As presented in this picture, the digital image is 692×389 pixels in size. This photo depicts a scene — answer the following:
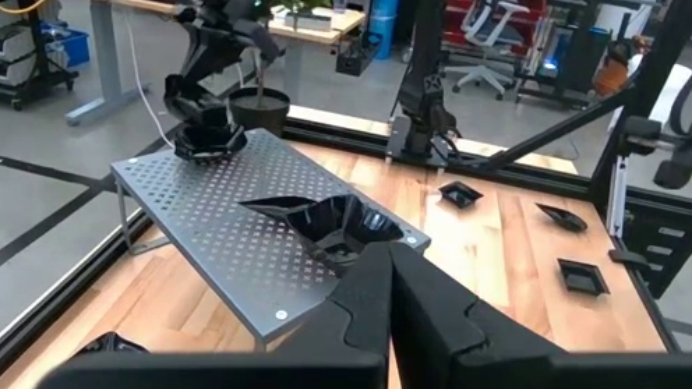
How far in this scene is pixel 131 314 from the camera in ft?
1.73

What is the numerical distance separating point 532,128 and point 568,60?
845 millimetres

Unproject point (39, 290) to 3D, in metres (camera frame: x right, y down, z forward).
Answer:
(-1.138, 0.357, 1.678)

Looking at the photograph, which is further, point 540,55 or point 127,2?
point 540,55

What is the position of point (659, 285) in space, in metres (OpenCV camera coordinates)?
(0.658, 0.190, 0.937)

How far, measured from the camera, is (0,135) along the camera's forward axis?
2.53m

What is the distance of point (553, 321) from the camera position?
0.60 m

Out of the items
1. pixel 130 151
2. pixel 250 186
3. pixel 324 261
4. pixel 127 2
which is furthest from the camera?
pixel 130 151

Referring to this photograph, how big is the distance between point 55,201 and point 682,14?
2.39 meters

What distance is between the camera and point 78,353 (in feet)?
1.55

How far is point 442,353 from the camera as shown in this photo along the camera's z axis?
64 mm

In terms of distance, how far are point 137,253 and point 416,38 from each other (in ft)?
1.89

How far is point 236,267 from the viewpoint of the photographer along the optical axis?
1.389 feet

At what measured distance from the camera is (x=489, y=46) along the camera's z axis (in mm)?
3986

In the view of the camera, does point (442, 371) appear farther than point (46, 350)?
No

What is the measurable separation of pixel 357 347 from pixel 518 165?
3.132 feet

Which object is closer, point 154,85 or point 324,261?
point 324,261

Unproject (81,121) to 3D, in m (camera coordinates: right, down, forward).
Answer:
(-1.626, -0.447, 2.767)

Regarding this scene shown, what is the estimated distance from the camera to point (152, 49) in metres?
3.76

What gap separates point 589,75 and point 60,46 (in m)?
4.05

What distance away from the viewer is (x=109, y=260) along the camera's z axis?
22.99 inches

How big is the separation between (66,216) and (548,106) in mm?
3668

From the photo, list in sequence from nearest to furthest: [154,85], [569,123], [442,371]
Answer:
[442,371], [569,123], [154,85]
